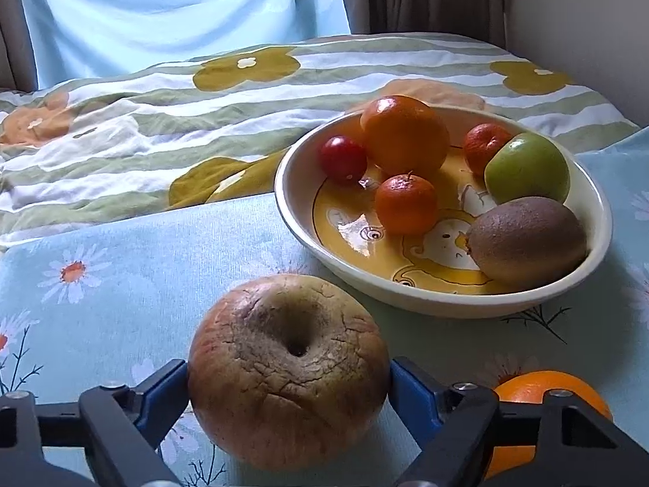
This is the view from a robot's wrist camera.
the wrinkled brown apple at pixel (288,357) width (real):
63 mm
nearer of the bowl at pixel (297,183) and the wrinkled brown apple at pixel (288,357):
The wrinkled brown apple
